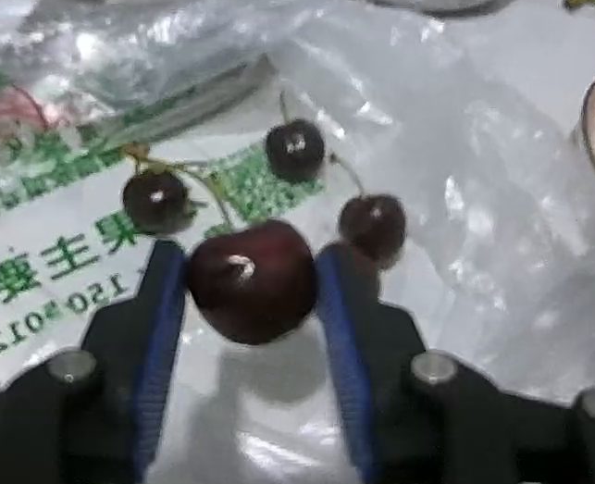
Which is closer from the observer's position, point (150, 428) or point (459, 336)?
point (150, 428)

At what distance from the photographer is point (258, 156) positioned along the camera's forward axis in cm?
27.0

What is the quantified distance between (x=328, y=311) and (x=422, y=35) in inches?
6.62

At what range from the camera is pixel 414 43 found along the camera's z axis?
230 mm

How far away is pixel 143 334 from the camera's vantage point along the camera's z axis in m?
0.091

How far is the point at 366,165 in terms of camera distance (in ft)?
0.810

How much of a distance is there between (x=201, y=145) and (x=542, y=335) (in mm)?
180

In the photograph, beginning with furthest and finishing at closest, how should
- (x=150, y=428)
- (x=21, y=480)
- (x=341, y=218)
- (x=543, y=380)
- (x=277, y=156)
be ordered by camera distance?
(x=277, y=156)
(x=341, y=218)
(x=543, y=380)
(x=150, y=428)
(x=21, y=480)

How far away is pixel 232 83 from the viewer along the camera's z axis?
11.06 inches

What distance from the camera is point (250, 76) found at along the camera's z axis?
28.2 centimetres

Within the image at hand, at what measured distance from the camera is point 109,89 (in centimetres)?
24.3

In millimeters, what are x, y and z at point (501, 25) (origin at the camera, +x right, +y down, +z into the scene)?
(152, -150, 373)

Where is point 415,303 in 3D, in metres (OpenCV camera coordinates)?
(0.045, 0.024, 0.214)

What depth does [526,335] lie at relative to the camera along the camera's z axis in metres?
0.197

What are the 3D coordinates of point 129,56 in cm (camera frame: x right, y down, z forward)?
(-7.6, -8.2, 23.7)

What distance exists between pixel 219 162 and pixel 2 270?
113mm

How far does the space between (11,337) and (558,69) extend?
0.345 meters

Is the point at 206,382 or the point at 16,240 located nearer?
the point at 206,382

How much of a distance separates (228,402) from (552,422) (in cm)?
12.6

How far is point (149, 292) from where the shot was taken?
0.102 metres

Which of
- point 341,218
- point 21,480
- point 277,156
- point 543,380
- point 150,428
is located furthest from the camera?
point 277,156

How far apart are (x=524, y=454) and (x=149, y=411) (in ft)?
0.180

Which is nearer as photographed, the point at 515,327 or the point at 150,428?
the point at 150,428
